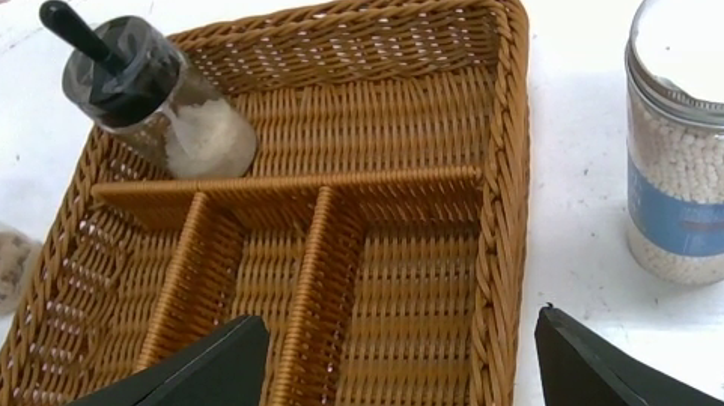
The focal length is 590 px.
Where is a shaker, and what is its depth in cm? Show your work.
Location: (127, 77)
Edge pixels: (108, 131), (178, 48)
Size in pixels = √((178 − 108)² + (131 − 48)²) = 109 px
Actual size ≈ 6.3 cm
Depth = focal length × actual size / size in pixels = 590 × 6.3 / 109 = 34.1 cm
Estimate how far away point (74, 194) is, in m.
0.38
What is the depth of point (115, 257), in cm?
39.9
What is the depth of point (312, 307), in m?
0.30
